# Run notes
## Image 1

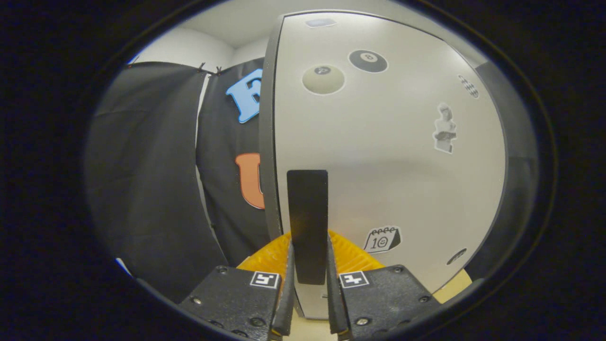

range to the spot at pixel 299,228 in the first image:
13.0 cm
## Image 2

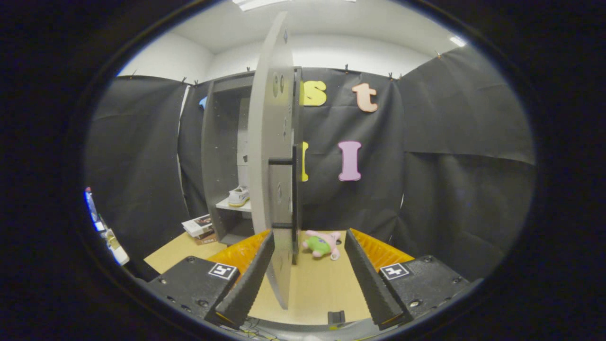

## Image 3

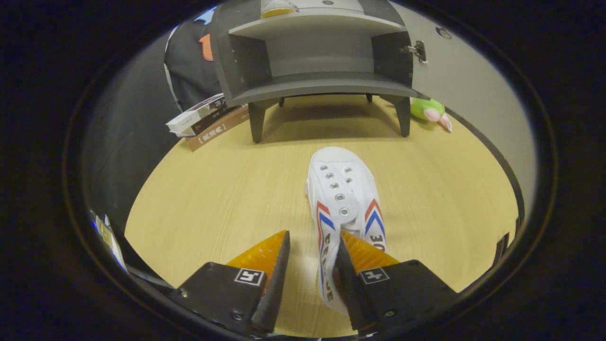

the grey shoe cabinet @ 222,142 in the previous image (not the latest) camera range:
67.0 cm
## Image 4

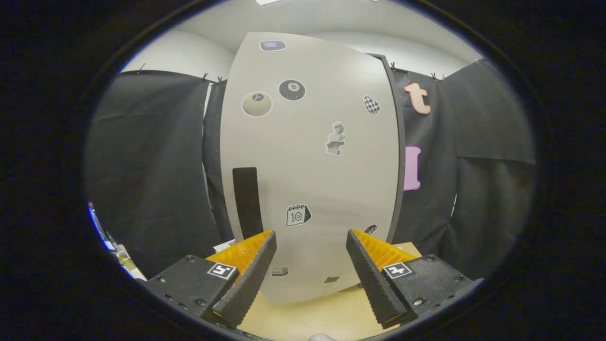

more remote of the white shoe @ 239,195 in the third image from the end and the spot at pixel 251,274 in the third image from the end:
the white shoe @ 239,195 in the third image from the end
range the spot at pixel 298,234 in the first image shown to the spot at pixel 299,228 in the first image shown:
0.9 cm
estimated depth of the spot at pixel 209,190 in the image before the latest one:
25.0 cm
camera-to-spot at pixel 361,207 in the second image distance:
110.7 cm
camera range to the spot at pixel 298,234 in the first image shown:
13.0 cm
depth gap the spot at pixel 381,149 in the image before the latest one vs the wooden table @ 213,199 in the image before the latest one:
6.3 cm
